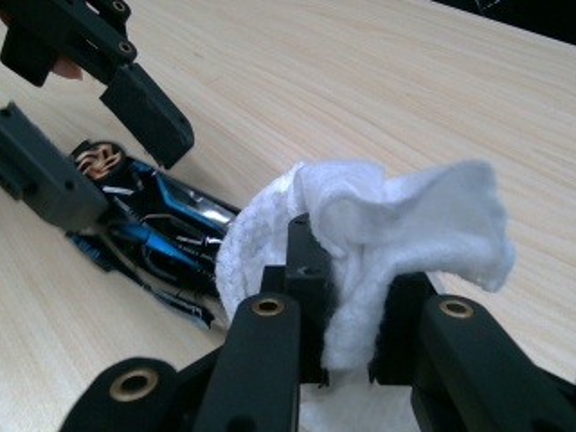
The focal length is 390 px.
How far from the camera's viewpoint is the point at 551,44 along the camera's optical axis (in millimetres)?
351

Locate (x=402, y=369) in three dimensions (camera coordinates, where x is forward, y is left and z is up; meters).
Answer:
(0.078, -0.023, -0.031)

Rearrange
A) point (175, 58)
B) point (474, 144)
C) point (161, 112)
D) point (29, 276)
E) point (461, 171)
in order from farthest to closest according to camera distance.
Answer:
point (175, 58) → point (474, 144) → point (29, 276) → point (161, 112) → point (461, 171)

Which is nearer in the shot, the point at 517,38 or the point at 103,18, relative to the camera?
the point at 103,18

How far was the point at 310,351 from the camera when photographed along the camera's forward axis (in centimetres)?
7.7

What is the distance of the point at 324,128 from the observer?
268 mm

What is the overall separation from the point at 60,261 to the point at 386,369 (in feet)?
0.591

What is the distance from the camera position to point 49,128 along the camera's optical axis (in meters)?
0.273

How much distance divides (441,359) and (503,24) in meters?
0.428

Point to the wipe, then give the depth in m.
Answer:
(387, 224), 0.083 m

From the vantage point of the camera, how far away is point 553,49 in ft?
1.129

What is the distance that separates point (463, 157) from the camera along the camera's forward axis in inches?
9.69

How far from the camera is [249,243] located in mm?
100

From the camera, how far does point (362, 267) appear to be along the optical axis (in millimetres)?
83

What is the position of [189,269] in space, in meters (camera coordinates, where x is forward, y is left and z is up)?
(0.153, 0.038, -0.021)

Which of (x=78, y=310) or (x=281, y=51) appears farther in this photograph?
(x=281, y=51)

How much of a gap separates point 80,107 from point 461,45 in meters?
0.324

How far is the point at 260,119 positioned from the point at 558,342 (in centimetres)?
21.5
